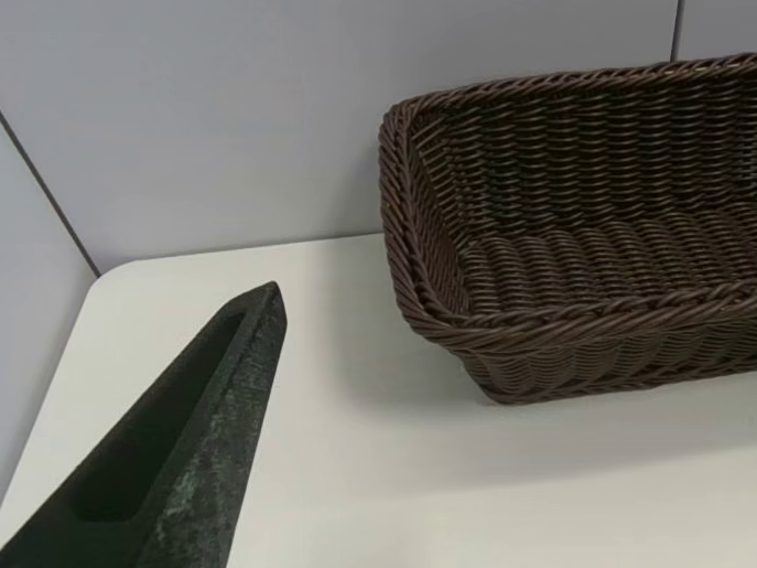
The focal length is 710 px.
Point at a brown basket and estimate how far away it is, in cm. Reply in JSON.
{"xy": [630, 209], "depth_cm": 47.9}
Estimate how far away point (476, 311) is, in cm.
42.7
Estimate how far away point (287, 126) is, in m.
0.440
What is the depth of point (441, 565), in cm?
33.6
